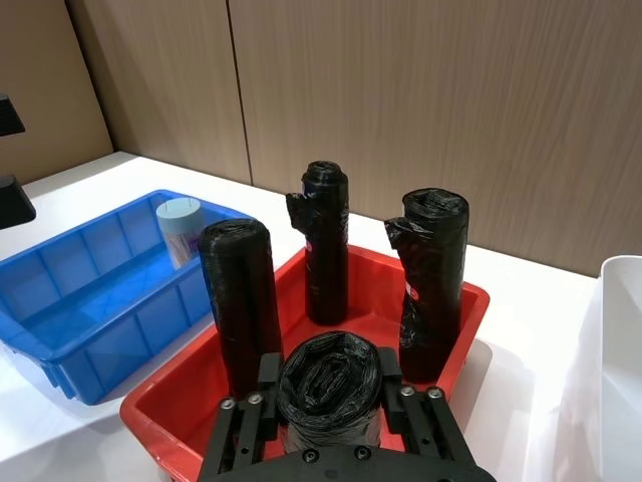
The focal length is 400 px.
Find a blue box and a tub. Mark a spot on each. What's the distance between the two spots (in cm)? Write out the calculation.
Blue box: pixel (94, 305), depth: about 42.9 cm
Tub: pixel (182, 229), depth: about 43.4 cm
Gap across the image: about 12.6 cm
Depth gap = 43.4 - 42.9 = 0.5 cm
Distance = sqrt(gap across the image^2 + depth gap^2) = sqrt(12.6^2 + 0.5^2) = 12.6 cm
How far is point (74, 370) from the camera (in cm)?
29.9
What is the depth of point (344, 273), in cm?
37.2
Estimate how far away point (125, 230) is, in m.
0.481
